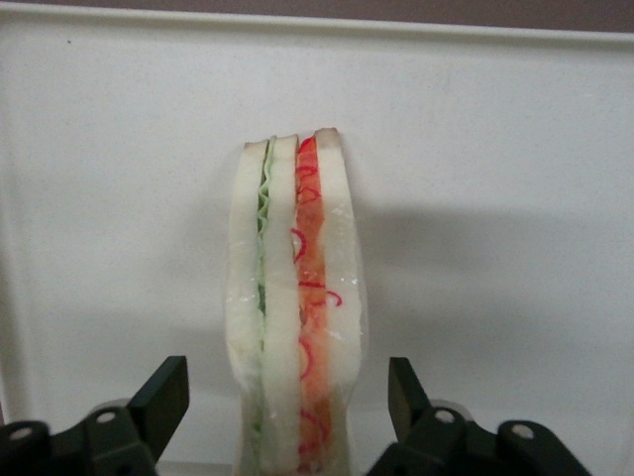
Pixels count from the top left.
**Is it the surface at (515, 326) or the surface at (385, 78) that's closer to the camera? Use a full sentence.**
Of the surface at (385, 78) and the surface at (515, 326), the one nearer the lens is the surface at (385, 78).

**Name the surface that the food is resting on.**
A whitish tray

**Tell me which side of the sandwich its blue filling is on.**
The sandwich has no blue filling; its visible fillings are green and reddish-orange.

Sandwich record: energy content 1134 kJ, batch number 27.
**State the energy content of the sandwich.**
1134 kJ

**Distance from the surface at (95, 132) to the sandwich @ (294, 308)? Use a full sentence.**
From the sandwich @ (294, 308) to the surface at (95, 132) it is 139 mm.

**How far from the camera would you say the surface at (360, 98) is? Use a full sentence.**
The surface at (360, 98) lies at roughly 185 mm from the camera.

**Between the surface at (80, 387) and the sandwich @ (294, 308), which is at greater depth? Use a full sentence.**
Given the surface at (80, 387) and the sandwich @ (294, 308), the farther one from the lens is the surface at (80, 387).

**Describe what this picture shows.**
A sandwich with green and reddish-orange filling layers, seemingly wrapped in clear film, sits in a pale tray between two black gripper fingers.

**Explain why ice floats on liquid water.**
Ice floats because water expands as it freezes, making ice less dense than liquid water.

